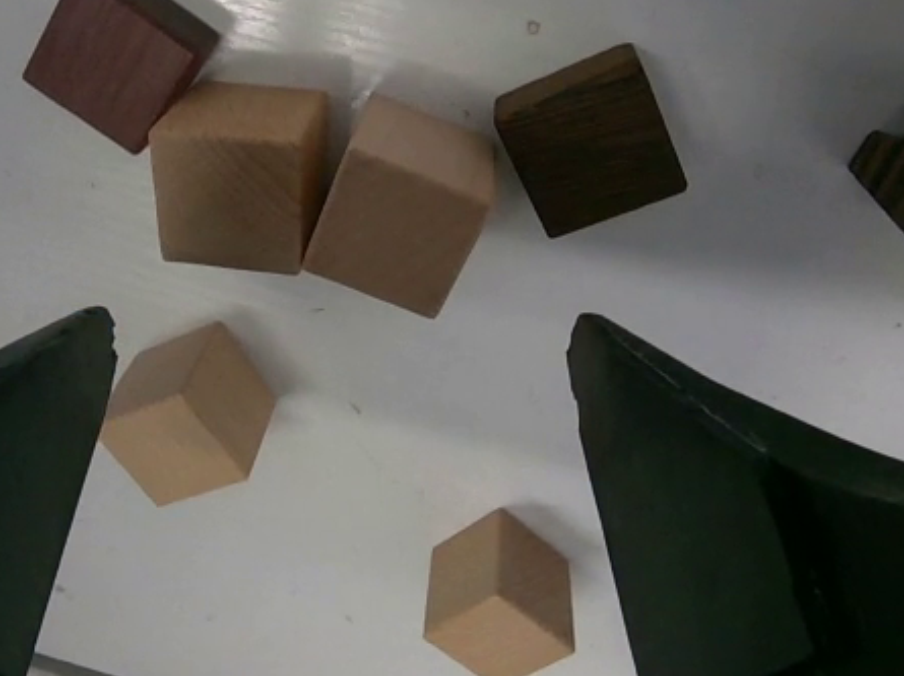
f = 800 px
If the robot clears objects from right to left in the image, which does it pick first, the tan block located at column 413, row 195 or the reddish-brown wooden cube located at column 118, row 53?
The tan block

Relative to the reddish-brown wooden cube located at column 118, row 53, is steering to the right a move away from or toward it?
Away from

